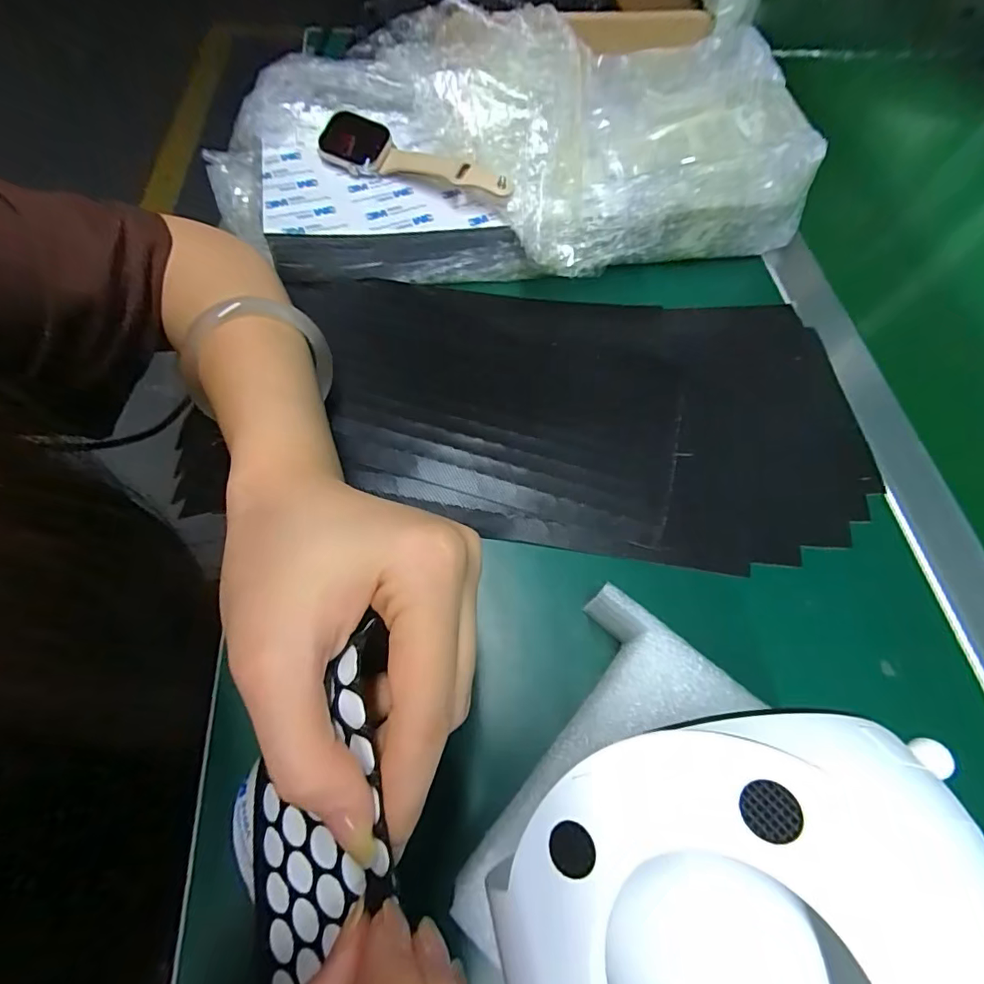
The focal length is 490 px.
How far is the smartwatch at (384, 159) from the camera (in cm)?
30.7
